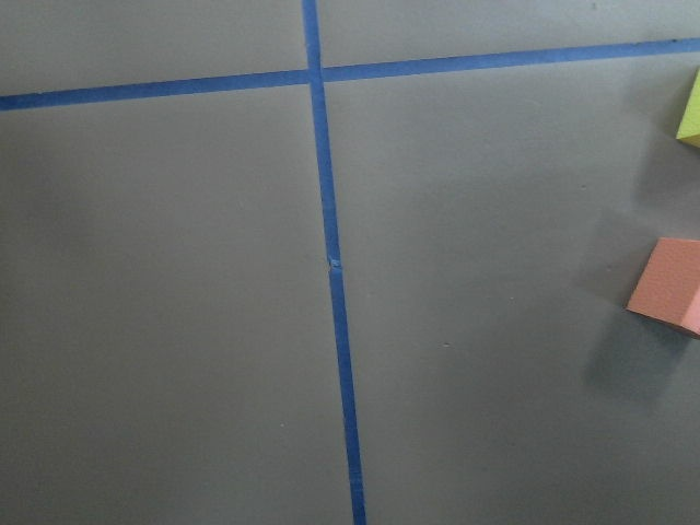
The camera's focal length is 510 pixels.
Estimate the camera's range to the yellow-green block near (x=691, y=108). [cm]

The camera is 37.0 centimetres from the yellow-green block near (x=691, y=108).

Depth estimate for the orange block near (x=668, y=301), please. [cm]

About 35.0 centimetres from the camera.

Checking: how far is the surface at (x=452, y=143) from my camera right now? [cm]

About 37.2 centimetres.

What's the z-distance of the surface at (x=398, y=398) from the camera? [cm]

About 38.8 centimetres from the camera.

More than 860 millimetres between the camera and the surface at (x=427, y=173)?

Nope.

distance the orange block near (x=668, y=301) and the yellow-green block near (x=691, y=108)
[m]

Approximately 0.144 metres.

